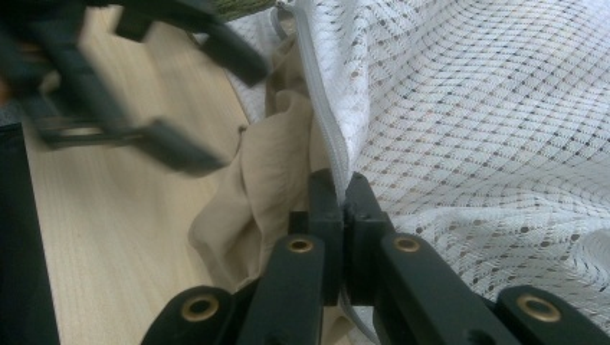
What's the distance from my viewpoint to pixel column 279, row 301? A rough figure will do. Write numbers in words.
five centimetres
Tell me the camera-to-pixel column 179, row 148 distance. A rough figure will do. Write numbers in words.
fourteen centimetres
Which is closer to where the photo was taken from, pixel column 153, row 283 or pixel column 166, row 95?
pixel column 153, row 283
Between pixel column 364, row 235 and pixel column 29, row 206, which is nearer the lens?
pixel column 364, row 235
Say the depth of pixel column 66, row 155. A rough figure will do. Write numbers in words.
twenty-three centimetres
